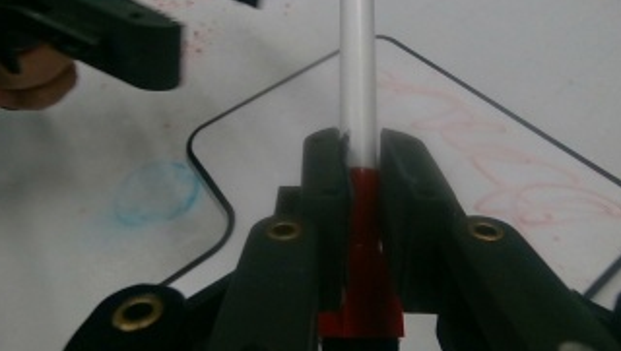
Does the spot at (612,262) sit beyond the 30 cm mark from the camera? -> No
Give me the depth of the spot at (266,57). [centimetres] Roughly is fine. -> 30 cm
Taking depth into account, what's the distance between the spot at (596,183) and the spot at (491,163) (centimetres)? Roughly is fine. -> 5 cm
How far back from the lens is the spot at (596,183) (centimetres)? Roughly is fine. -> 20 cm
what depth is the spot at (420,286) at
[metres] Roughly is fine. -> 0.08 m
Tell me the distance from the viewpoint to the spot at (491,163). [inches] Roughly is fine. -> 9 in
